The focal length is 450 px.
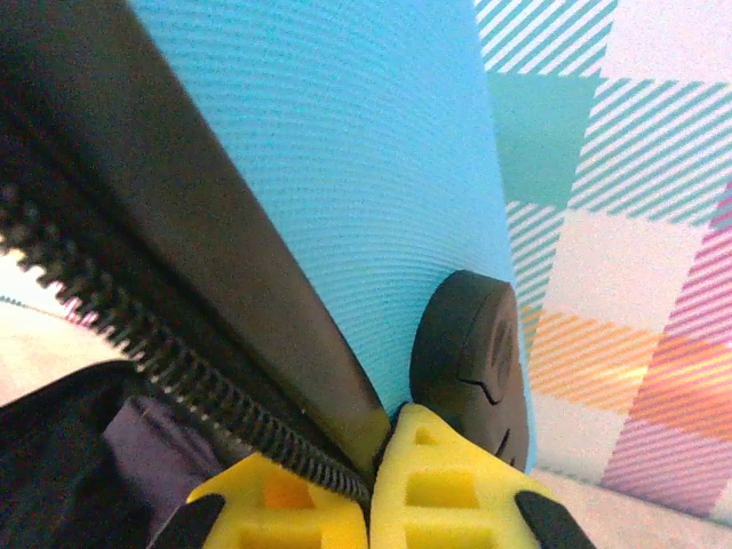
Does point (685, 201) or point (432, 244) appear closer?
point (432, 244)

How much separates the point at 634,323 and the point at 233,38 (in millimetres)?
370

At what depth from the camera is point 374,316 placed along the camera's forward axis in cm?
8.3

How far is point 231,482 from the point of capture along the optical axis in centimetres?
6.7

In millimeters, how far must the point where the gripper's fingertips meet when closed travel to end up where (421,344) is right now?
24

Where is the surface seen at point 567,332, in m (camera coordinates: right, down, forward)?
(0.169, 0.046, 0.364)

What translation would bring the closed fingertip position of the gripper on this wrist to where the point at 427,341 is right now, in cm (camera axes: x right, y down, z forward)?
(1.3, -2.1, 0.4)

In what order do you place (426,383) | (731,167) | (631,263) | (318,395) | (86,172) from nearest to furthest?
(86,172) < (318,395) < (426,383) < (731,167) < (631,263)

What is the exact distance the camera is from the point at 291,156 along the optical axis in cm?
6.2

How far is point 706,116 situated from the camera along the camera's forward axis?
26.7cm

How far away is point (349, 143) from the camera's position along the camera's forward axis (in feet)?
0.233

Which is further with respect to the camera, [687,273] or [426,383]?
[687,273]

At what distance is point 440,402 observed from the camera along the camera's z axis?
96 mm

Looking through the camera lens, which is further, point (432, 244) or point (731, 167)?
point (731, 167)

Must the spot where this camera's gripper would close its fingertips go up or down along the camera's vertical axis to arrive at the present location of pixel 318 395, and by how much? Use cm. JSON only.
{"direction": "up", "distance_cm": 1.8}

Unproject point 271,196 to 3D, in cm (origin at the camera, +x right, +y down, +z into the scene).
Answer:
(-1.2, -1.1, 6.0)

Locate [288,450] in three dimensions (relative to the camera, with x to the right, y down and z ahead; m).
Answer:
(-0.009, 0.022, 0.057)

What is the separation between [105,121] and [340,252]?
39mm

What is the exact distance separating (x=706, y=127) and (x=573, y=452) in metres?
0.293

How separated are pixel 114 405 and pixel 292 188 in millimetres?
415

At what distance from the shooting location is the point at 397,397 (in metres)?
0.093

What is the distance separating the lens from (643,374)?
35.7cm

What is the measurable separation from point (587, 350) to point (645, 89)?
199mm

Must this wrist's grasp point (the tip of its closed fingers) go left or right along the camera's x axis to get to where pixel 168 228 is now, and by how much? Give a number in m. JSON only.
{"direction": "left", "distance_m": 0.021}

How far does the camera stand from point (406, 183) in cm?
8.6

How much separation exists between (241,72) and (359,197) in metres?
0.028

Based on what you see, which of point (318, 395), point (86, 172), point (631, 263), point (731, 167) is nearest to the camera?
point (86, 172)
